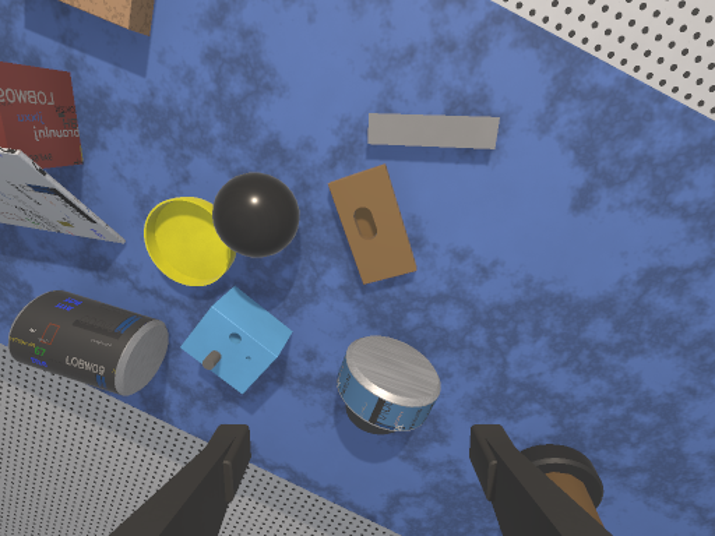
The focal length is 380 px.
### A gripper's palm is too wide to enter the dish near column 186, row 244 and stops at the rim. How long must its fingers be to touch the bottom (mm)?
roughly 12mm

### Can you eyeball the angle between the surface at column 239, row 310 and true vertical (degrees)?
roughly 0°

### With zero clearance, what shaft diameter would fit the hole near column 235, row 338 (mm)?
roughly 11mm

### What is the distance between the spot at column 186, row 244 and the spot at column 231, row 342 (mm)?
roughly 101mm

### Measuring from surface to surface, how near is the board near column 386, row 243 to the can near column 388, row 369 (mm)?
roughly 49mm

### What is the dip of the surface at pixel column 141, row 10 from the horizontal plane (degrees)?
roughly 90°

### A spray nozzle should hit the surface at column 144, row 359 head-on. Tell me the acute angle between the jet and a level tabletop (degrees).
roughly 0°

